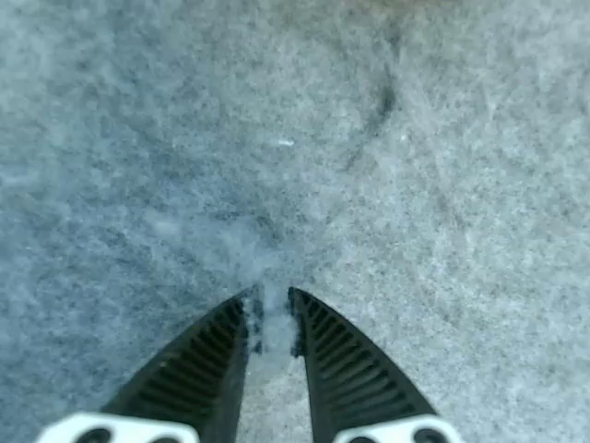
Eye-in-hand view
<question>What distance separates point (511, 360) from the camera?</question>
<answer>14.3 centimetres</answer>
<question>If I'm looking through this camera, how far away is point (222, 310)?</question>
<answer>11.1 centimetres</answer>
<question>Judging from the image, how far is point (177, 19) from point (511, 360)?</question>
<answer>15.8 centimetres</answer>
<question>Guess how far point (247, 173) is from the lens.</question>
<answer>13.2 centimetres</answer>
<question>How much distance separates the camera from point (177, 19)?</question>
<answer>13.3 centimetres</answer>
<question>What is the depth value of point (256, 376)?</question>
<answer>12.9 centimetres</answer>
<question>What's the as-the-crow-flies distance from point (554, 370) to point (256, 376)?</question>
<answer>10.3 centimetres</answer>
<question>i need the depth for point (334, 30)</question>
<answer>14.1 centimetres</answer>
